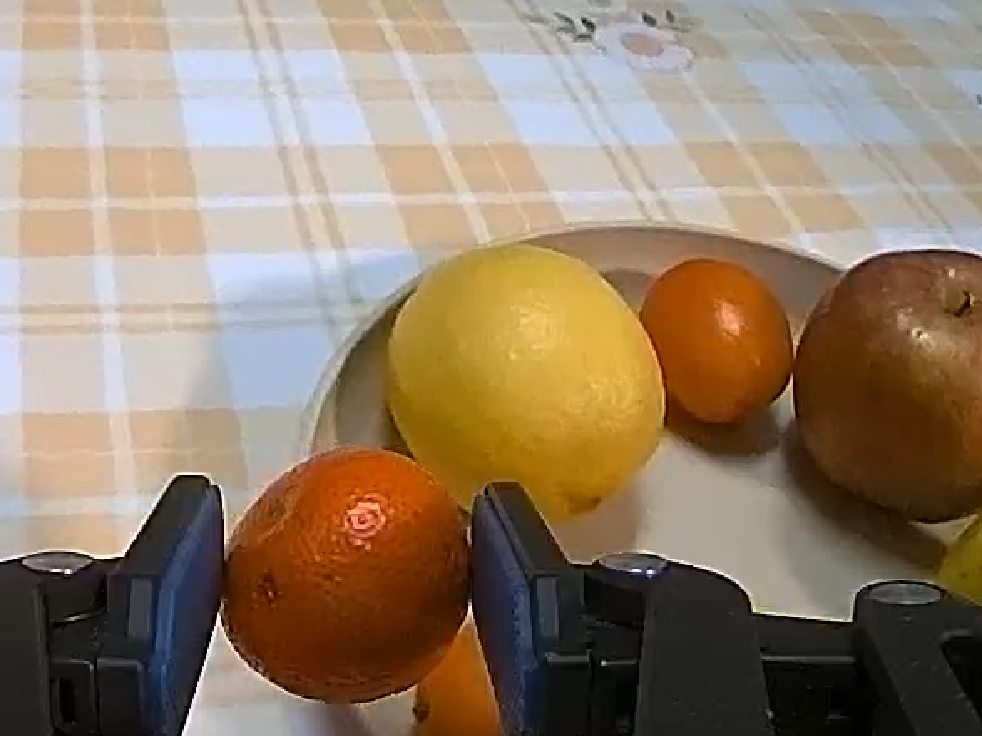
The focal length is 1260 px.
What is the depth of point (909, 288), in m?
0.254
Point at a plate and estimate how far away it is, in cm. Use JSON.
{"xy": [731, 502], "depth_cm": 27.1}
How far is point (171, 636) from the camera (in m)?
0.110
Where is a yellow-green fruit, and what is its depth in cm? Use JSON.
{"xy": [517, 367], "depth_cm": 23.5}
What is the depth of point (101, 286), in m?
0.309
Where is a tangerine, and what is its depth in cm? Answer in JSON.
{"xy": [350, 556], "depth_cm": 14.4}
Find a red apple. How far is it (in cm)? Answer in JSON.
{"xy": [927, 367], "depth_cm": 24.1}
